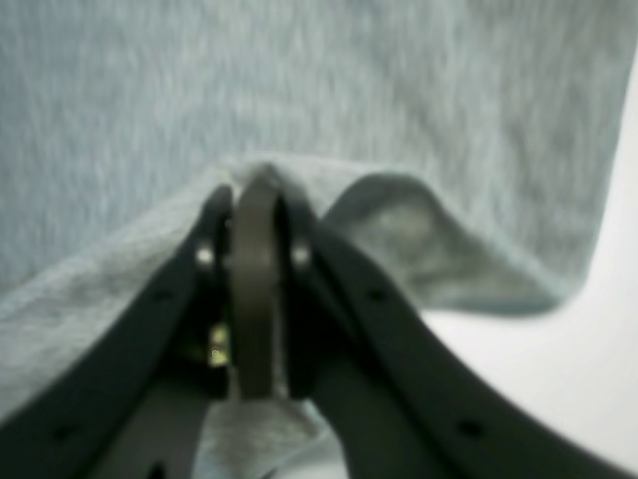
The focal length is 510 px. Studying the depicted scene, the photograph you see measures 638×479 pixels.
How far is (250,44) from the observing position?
0.209 meters

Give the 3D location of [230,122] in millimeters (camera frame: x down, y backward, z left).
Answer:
(-47, -203, 36)

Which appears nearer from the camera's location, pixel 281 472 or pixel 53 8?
pixel 281 472

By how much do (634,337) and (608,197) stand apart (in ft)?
0.151

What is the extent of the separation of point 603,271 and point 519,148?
4.9 centimetres

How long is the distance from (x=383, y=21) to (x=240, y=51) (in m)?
0.059

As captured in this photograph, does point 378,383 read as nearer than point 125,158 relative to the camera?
Yes

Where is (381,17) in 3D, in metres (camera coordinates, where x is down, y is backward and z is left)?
(-0.086, -0.200, -0.023)

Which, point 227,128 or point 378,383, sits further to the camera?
point 227,128

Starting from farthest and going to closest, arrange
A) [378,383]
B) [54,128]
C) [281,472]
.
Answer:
[54,128] > [281,472] > [378,383]

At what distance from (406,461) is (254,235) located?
0.158 ft

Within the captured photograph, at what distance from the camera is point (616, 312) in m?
0.171

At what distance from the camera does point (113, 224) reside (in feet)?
0.662

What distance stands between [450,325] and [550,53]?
0.340 feet

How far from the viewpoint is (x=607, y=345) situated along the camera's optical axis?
0.170 meters

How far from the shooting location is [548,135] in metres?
0.182

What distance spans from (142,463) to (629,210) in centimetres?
17.2

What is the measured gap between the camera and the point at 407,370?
68 millimetres

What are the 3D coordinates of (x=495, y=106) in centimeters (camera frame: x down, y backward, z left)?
(-4.7, -18.6, -6.2)

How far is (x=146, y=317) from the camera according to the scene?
0.255 feet

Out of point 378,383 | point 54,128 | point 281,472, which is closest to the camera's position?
point 378,383

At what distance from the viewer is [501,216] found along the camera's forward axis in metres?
0.177

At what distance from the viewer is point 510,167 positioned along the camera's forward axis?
18.1 centimetres
